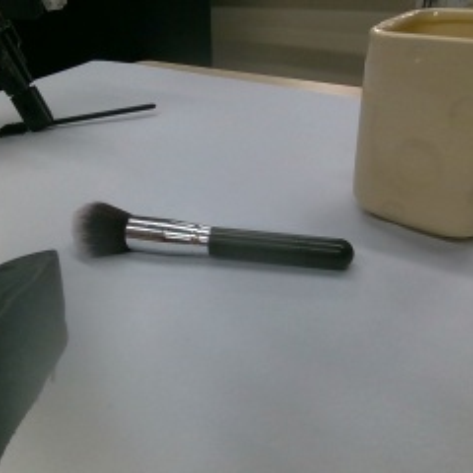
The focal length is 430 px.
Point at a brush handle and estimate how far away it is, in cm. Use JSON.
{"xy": [280, 249], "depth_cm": 23.4}
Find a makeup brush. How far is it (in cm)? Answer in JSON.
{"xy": [209, 239], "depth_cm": 24.2}
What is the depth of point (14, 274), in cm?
7.3
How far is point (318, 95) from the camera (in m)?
0.474
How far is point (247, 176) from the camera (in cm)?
33.0
